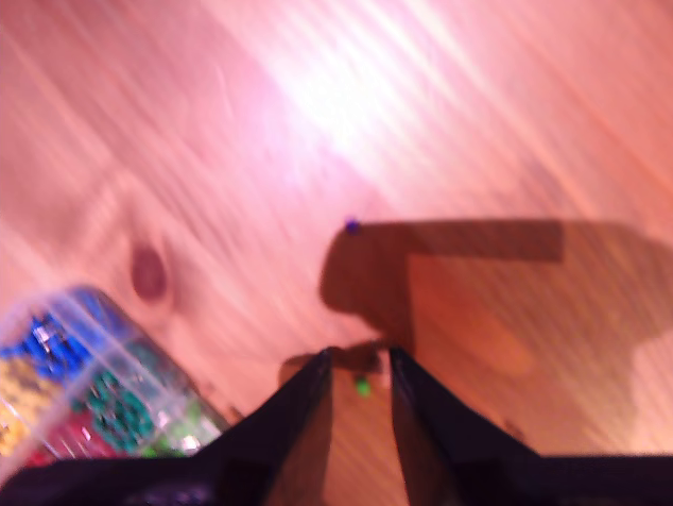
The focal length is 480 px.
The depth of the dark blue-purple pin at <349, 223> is 0.13 m.
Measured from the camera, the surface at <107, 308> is 0.14 m away.
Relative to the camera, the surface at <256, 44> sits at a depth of 0.12 m.
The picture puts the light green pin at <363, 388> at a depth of 0.13 m.
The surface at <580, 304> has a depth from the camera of 0.12 m.
